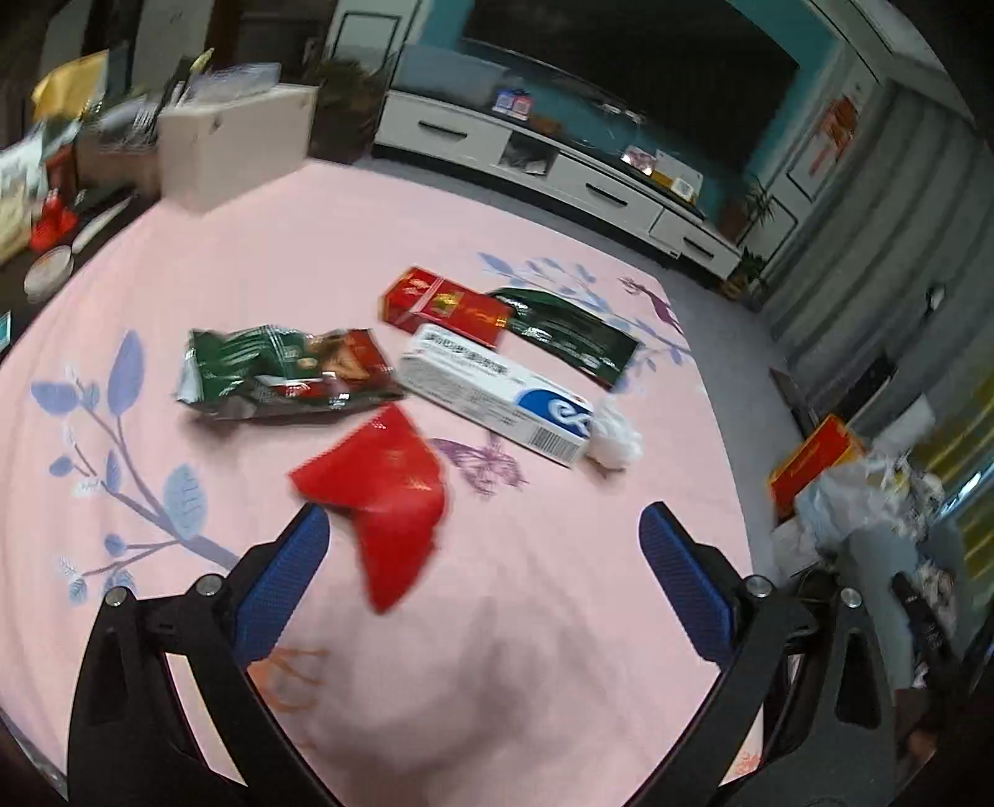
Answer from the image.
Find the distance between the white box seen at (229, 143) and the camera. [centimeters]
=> That's 26.2 centimeters.
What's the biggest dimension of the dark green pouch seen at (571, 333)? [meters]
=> 0.132 meters or so.
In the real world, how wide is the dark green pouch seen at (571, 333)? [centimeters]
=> Roughly 4.7 centimeters.
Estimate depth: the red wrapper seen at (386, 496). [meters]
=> I'd say 0.160 meters.
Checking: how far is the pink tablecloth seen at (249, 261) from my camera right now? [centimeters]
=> About 26.8 centimeters from the camera.
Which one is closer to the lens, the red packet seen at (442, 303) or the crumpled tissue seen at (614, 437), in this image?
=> The crumpled tissue, I think.
